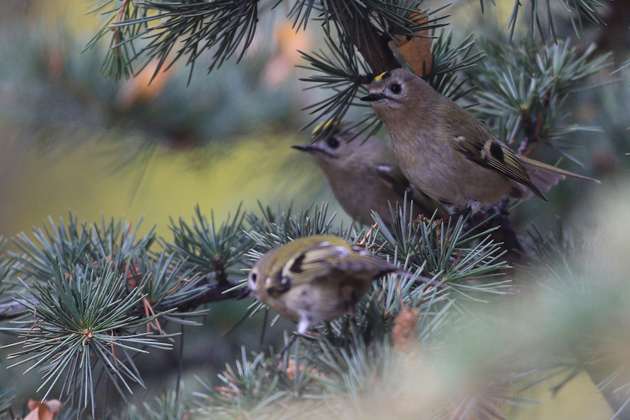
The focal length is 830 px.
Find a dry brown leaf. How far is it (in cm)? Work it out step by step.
Location: (417, 48)
Opposite edges: (417, 9), (419, 76)
Size in pixels = √((419 − 417)² + (76 − 9)²) = 67 px
Real size ≈ 2.2 cm
Distance = focal length × real size ÷ size in pixels = 830 × 2.2 ÷ 67 = 27.3 cm
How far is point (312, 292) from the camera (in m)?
0.229
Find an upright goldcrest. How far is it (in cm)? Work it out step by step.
Location: (453, 146)
Opposite edges: (368, 95), (546, 199)
Size in pixels = √((546 − 368)² + (199 − 95)²) = 206 px
Real size ≈ 7.6 cm
Distance = focal length × real size ÷ size in pixels = 830 × 7.6 ÷ 206 = 30.6 cm
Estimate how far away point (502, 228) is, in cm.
28.1
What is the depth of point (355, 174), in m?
0.398
